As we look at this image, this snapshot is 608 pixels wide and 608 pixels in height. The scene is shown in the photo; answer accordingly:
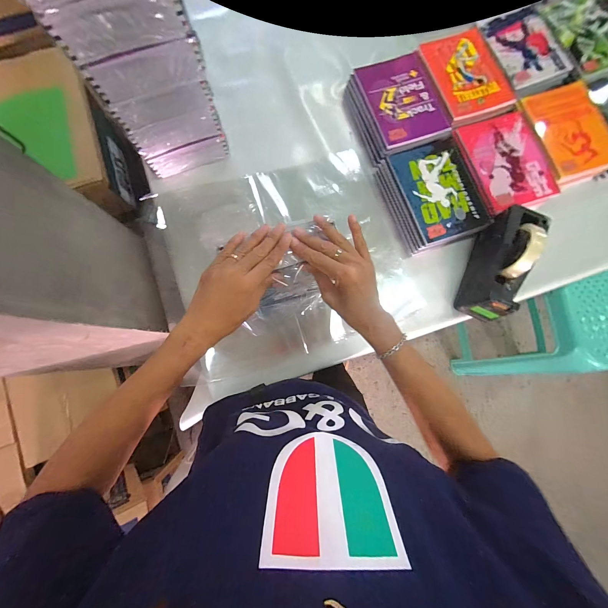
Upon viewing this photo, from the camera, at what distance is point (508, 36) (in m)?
0.578

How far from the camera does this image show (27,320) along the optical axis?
33.5 cm

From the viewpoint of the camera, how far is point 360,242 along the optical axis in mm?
341

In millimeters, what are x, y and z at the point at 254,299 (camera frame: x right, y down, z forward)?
(-61, -5, 339)

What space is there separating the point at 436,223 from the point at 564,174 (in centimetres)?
27.9

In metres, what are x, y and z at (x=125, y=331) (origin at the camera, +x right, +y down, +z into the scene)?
(-0.347, 0.054, 0.529)

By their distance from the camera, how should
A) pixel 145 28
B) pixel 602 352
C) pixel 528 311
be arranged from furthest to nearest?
pixel 528 311
pixel 602 352
pixel 145 28

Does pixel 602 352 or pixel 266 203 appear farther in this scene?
pixel 602 352

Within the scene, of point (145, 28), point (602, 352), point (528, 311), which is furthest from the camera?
point (528, 311)

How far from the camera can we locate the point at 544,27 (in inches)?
22.85

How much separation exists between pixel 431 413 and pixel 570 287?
2.597 feet

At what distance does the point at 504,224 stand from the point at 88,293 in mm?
736

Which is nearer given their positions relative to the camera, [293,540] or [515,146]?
[293,540]

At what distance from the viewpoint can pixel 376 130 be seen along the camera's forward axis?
0.559 m

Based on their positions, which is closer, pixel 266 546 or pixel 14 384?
pixel 266 546

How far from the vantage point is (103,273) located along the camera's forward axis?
0.508 metres

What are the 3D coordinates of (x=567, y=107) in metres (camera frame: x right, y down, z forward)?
(0.529, -0.394, 0.547)

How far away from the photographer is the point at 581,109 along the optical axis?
1.777ft

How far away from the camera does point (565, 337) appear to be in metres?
0.807

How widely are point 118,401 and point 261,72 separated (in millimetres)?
679

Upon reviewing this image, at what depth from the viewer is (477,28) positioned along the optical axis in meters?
0.584

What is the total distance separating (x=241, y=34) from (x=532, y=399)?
1711mm

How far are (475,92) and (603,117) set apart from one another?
26.0 cm
